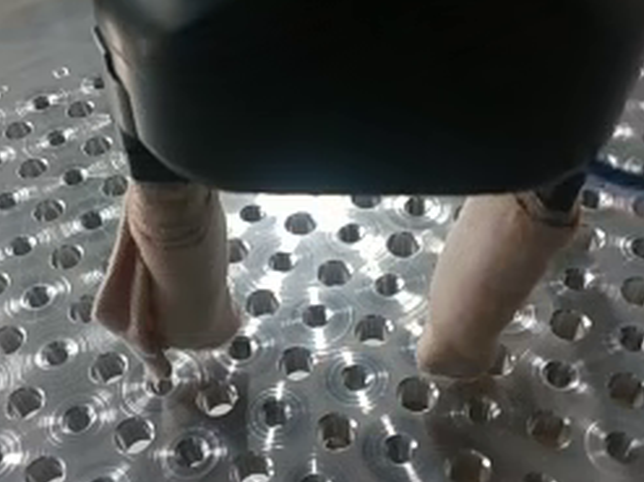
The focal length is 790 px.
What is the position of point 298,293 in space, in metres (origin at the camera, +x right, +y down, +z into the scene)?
(-0.006, 0.013, 0.196)

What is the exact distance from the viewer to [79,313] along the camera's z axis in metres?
0.199

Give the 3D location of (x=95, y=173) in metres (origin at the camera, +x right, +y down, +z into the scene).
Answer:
(-0.067, -0.020, 0.232)

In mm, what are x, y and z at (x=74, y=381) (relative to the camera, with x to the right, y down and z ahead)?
(-58, 33, 183)

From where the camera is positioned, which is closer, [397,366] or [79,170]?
[397,366]

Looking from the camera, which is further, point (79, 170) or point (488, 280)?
point (79, 170)

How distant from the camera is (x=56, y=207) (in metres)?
0.225

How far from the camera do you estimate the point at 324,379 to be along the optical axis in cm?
17.9

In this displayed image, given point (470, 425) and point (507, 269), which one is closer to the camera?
point (507, 269)

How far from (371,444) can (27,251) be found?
11.1 centimetres

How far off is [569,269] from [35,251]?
0.456 ft

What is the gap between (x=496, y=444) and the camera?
0.545ft

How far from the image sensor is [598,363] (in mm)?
178

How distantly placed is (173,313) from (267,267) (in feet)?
0.182

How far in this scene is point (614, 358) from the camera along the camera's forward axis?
0.179 m

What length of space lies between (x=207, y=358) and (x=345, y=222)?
0.054 meters

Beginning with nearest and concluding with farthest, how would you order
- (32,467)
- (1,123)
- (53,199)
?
(32,467) → (53,199) → (1,123)

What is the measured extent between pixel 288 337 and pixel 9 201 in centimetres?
9.9

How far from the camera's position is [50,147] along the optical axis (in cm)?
24.1

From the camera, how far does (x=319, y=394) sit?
17.6 cm

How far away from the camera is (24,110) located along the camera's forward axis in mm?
254

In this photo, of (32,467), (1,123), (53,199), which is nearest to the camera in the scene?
(32,467)

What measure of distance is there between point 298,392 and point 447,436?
0.111 feet
